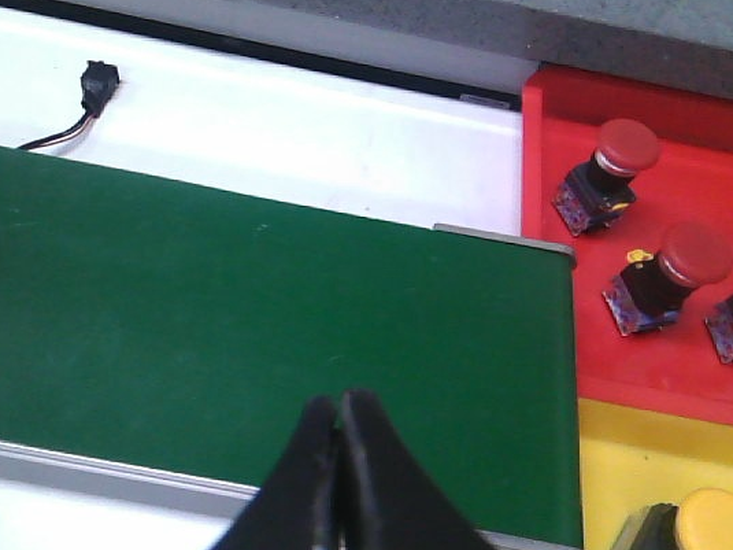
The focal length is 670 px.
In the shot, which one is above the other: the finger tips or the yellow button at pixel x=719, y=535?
The finger tips.
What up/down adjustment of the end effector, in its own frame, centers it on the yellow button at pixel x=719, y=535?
Down: 0.134 m.
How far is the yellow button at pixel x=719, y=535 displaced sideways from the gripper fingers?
Right: 0.156 m.
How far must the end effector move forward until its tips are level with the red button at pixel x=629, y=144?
0.296 m.
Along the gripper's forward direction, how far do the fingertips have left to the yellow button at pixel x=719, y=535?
0.128 m.
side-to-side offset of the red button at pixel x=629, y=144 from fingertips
Right: 0.166 m.
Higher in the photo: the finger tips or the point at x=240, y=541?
The finger tips.
